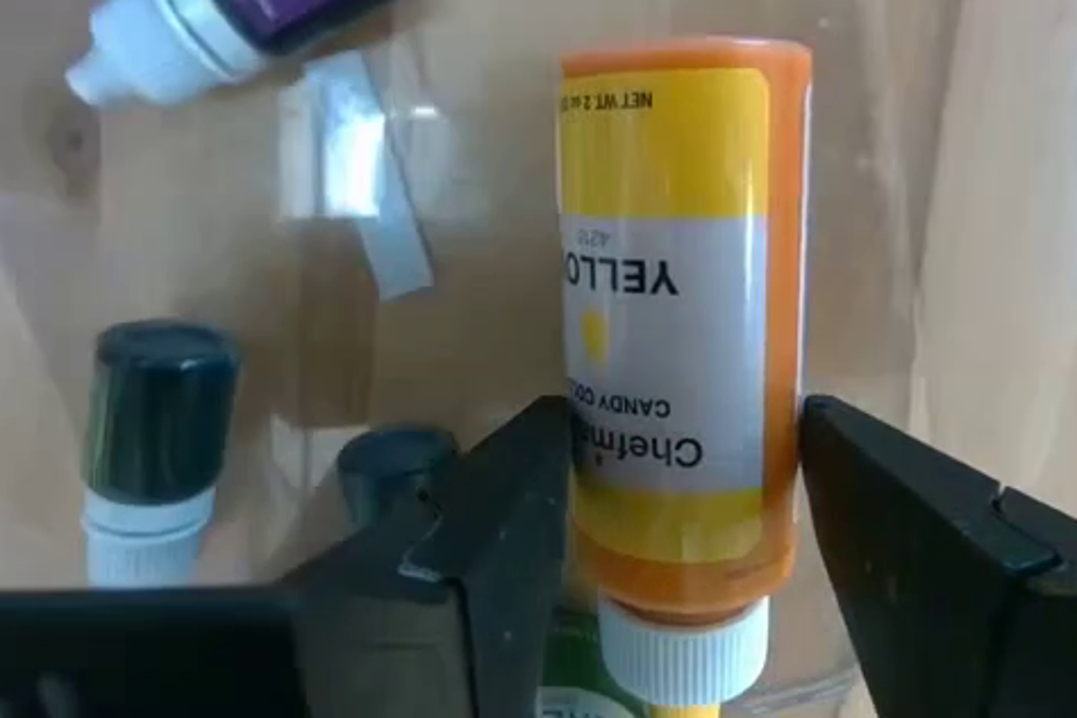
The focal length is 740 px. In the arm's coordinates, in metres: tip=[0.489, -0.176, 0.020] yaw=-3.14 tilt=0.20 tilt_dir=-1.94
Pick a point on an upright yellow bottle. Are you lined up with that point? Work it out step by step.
Upright yellow bottle: at (675, 294)
Spot straight below the gripper: (701, 438)
Offset right in the image ~ -0.006 m
Offset up in the image ~ 0.024 m
Image right, in the arm's axes = (cos(yaw), sin(yaw)) = (cos(-3.14), sin(-3.14)) = (-1.000, -0.002)
Image up, in the arm's axes = (-sin(yaw), cos(yaw)) = (0.002, -1.000)
Move = offset right * image right + offset up * image up = -0.006 * (-1.000, -0.002) + 0.024 * (0.002, -1.000) = (0.006, -0.024) m
New position = tip + move = (0.489, -0.176) + (0.006, -0.024) = (0.495, -0.200) m
Length of the move = sqrt(0.006**2 + (-0.024)**2) = 0.025 m
Lined up (within 0.02 m)? 0.025 >= 0.02, so no
